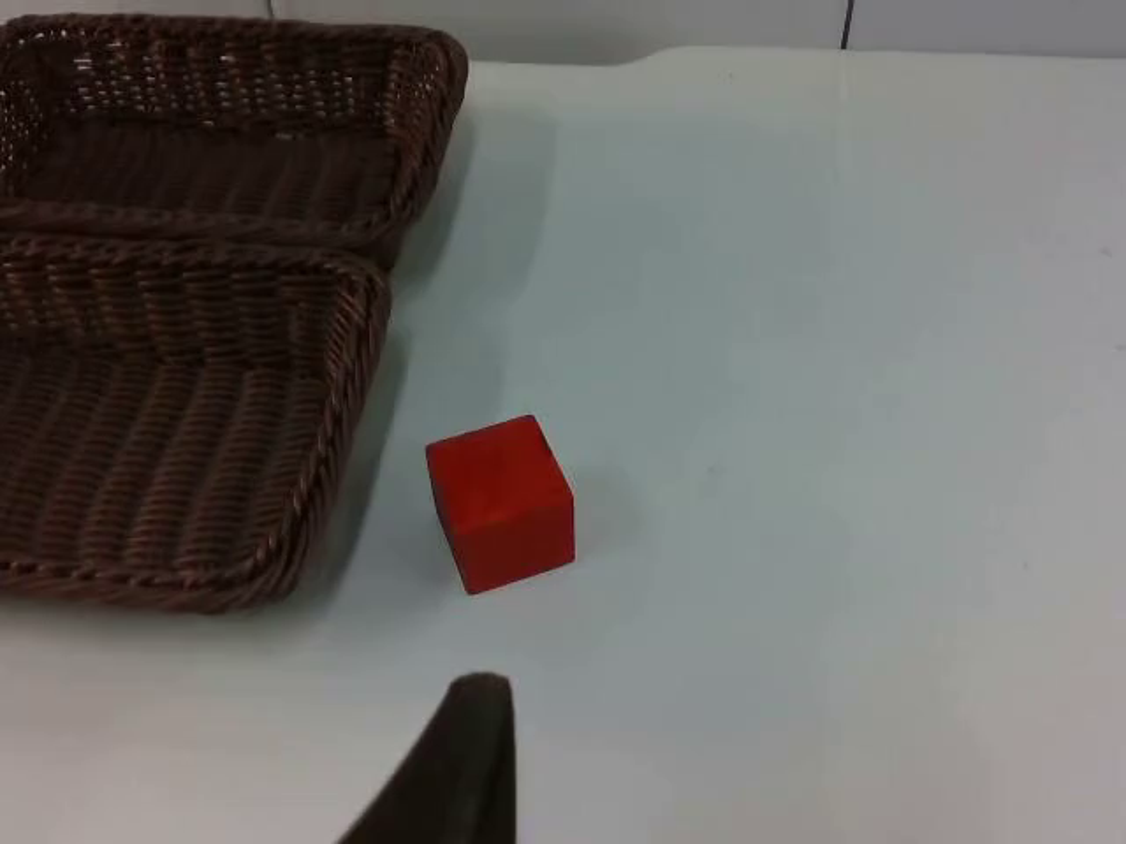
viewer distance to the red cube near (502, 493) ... 43 cm.
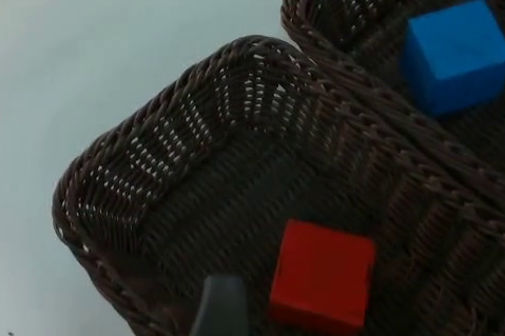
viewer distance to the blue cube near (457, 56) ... 40 cm.
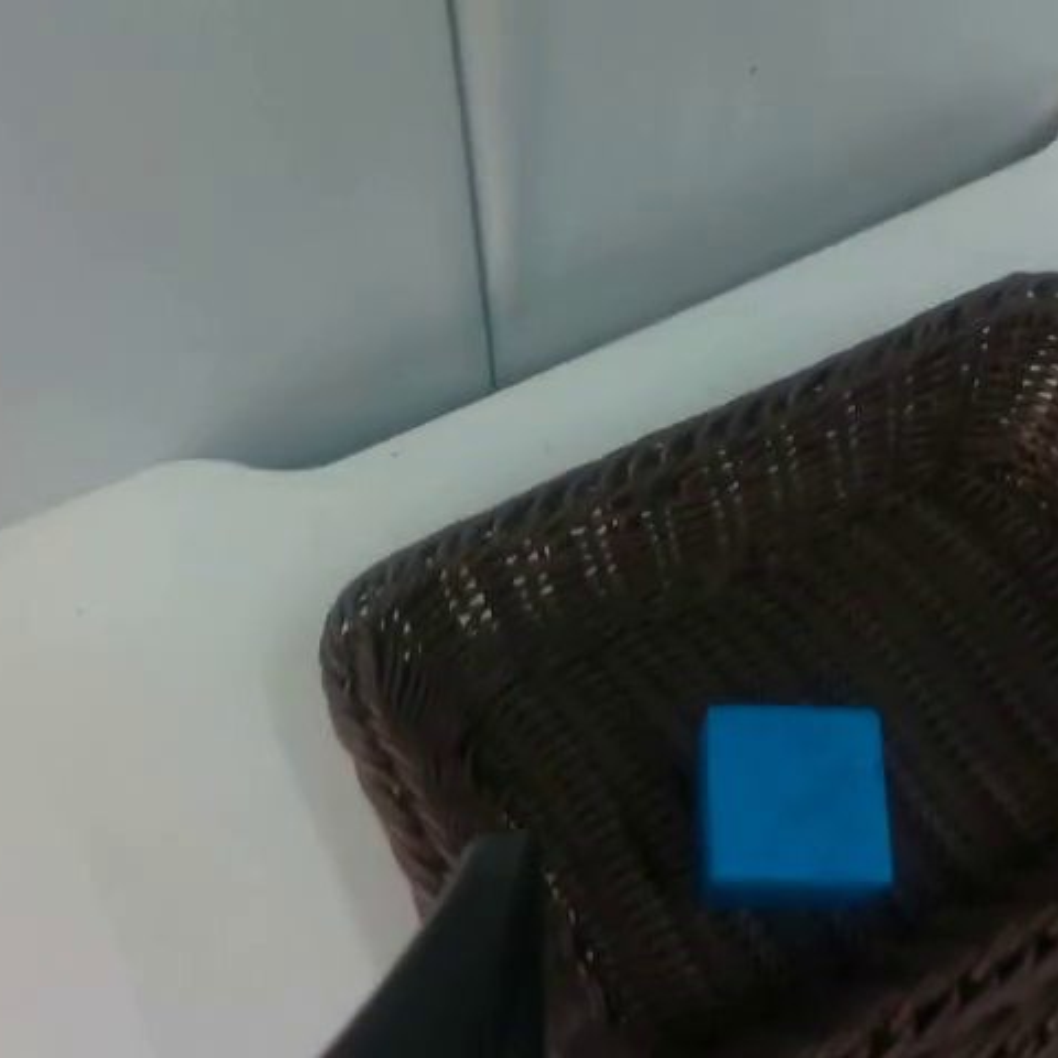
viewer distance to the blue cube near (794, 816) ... 37 cm.
